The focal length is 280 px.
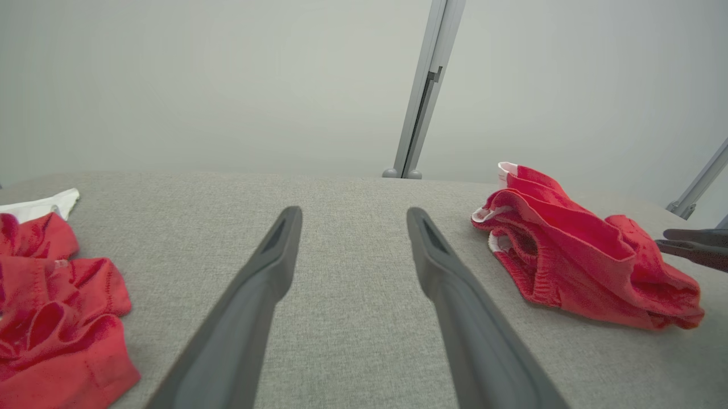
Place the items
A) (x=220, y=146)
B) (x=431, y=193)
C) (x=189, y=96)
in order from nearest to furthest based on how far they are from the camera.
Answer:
(x=431, y=193), (x=189, y=96), (x=220, y=146)

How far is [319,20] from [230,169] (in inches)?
15.58

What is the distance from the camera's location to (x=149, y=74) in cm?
54.3

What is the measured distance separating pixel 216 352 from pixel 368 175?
692 mm

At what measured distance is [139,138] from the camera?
60.8cm

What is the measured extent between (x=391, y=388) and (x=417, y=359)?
2.7cm

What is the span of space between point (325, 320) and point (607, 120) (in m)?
0.952

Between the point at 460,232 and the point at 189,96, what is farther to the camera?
the point at 189,96

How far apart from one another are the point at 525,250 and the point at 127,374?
30.9 centimetres

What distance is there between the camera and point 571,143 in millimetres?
774

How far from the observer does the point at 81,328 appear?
0.139m

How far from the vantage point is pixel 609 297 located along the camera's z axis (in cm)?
22.0

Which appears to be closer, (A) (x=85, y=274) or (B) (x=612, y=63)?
(A) (x=85, y=274)

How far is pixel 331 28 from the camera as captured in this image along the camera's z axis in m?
0.547

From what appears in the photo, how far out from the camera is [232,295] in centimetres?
7.0

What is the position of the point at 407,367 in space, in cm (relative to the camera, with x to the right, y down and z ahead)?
(3.0, 11.2, 18.1)

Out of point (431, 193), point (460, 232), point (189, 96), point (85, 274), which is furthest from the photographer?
point (189, 96)

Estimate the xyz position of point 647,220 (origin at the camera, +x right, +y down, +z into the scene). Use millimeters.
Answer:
(466, 35, 427)

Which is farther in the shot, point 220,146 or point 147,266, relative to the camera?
point 220,146

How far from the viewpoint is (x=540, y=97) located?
68.7cm

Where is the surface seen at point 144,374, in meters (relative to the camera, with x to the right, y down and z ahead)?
(-0.128, 0.104, 0.157)

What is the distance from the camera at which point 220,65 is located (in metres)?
0.553

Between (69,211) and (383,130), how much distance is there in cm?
57.2
